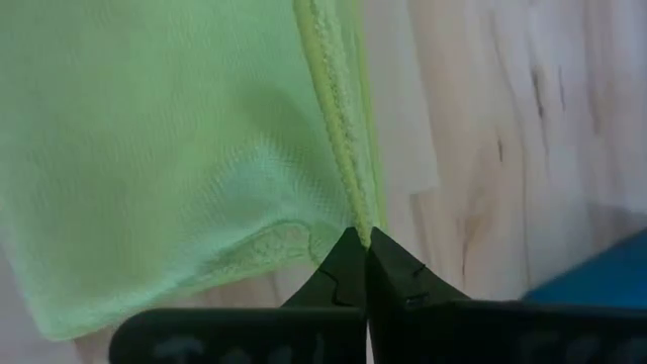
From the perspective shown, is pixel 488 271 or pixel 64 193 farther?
pixel 488 271

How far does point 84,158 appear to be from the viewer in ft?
0.39

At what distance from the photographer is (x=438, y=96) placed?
0.559 feet

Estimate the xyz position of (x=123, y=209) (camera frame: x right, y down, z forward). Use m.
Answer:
(-0.077, 0.010, 0.126)

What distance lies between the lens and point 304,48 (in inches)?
5.54

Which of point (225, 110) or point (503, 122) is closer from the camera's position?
point (225, 110)

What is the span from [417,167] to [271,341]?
0.475 ft

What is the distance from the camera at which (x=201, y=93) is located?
0.13 m

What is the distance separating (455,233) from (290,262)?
0.303ft

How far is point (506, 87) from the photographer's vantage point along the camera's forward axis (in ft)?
0.61

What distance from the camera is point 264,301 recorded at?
0.480 ft

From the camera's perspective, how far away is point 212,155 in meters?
0.13

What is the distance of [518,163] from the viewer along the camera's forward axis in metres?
0.19

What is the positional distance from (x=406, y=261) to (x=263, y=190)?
7.8 cm

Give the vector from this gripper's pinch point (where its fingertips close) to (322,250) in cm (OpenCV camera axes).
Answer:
(-1.1, 1.2, 4.0)

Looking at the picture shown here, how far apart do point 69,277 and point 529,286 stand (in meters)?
0.24

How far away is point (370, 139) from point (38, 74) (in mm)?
131

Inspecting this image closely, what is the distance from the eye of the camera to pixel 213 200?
0.444 feet

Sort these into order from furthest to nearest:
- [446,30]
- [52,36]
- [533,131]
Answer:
[533,131] > [446,30] > [52,36]

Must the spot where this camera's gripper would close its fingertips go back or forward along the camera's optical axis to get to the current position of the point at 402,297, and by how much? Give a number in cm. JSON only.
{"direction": "back", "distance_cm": 4.6}

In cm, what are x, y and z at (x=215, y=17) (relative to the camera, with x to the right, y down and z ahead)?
(-4.4, -6.7, 13.2)

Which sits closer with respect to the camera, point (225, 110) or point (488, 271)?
point (225, 110)

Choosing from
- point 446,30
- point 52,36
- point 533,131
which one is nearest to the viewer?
point 52,36

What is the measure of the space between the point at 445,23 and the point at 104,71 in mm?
157

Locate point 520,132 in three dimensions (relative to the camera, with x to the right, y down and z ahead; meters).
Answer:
(0.114, -0.029, 0.190)

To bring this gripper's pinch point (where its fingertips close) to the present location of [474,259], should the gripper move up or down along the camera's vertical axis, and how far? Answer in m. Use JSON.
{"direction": "down", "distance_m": 0.024}

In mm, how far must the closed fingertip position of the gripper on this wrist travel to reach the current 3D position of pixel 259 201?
51
